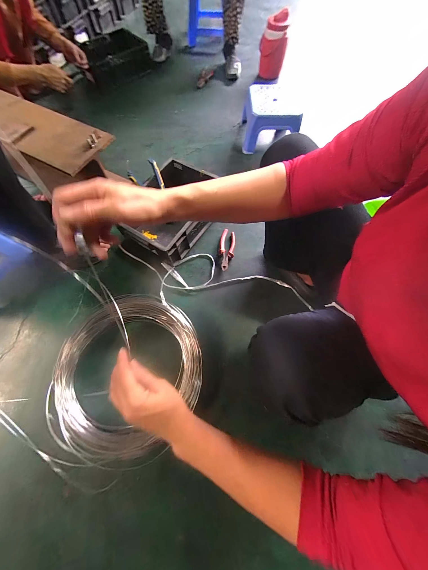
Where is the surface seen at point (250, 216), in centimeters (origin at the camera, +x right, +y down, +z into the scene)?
(5.6, -10.6, 31.9)

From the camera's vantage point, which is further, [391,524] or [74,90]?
[74,90]

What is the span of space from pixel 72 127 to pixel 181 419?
90.8 cm

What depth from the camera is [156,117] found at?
3.484ft

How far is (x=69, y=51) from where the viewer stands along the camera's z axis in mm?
977

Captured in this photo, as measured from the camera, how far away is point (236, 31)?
1.061 meters

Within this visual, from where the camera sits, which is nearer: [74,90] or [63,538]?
[63,538]

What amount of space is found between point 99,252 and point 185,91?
1403 millimetres

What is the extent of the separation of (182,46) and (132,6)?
2.172ft

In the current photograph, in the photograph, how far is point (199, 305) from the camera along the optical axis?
68.7 centimetres

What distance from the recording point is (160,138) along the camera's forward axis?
941 millimetres

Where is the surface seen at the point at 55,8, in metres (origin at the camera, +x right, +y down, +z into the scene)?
(-0.829, -1.445, 1.074)

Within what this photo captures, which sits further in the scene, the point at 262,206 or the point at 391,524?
the point at 262,206

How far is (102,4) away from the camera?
1.275 m

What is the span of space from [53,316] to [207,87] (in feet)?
4.356

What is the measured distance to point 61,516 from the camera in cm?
51.5

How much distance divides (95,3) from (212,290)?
6.570ft

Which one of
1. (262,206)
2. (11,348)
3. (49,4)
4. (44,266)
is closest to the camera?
(262,206)

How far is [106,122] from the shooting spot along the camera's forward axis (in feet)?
3.382

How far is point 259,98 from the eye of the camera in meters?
0.949

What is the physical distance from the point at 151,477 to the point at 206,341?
43.6cm

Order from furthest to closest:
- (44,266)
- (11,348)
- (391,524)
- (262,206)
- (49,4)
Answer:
(49,4)
(44,266)
(11,348)
(262,206)
(391,524)

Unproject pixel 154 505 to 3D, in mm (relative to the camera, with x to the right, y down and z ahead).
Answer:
(-172, 636, 591)
